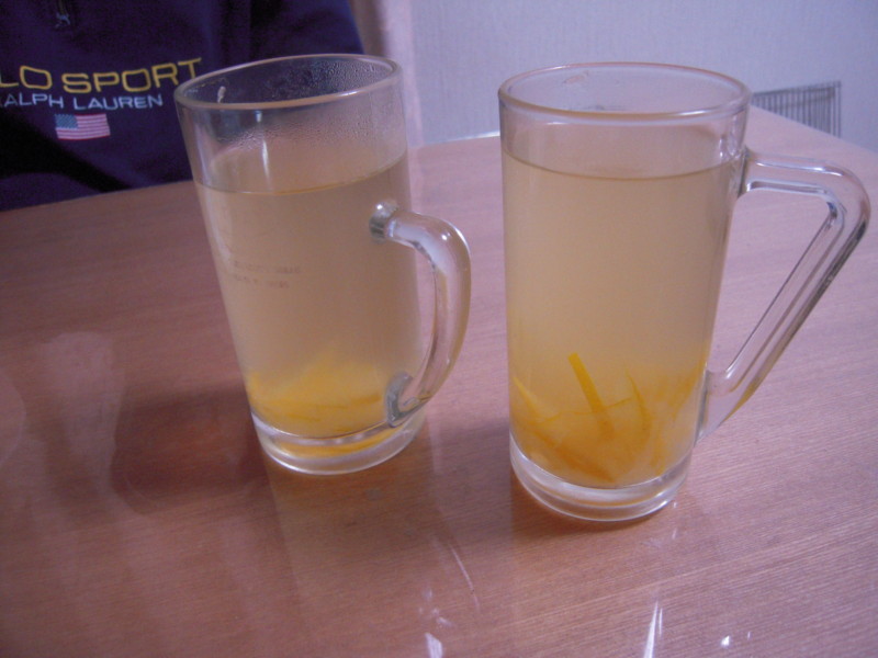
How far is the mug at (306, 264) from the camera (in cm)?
27.8
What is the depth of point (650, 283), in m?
0.211
